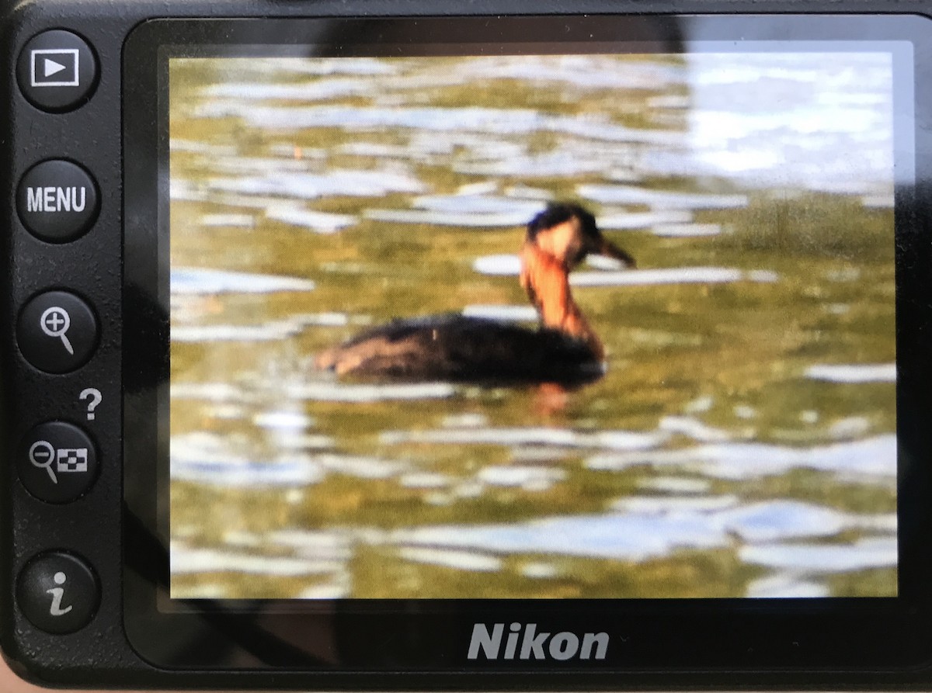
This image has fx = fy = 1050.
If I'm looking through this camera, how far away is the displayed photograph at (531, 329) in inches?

3.5 in or so.

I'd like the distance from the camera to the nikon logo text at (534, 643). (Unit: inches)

Roughly 3.5 in from the viewpoint.

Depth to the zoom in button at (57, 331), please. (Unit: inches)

Approximately 3.5 in.

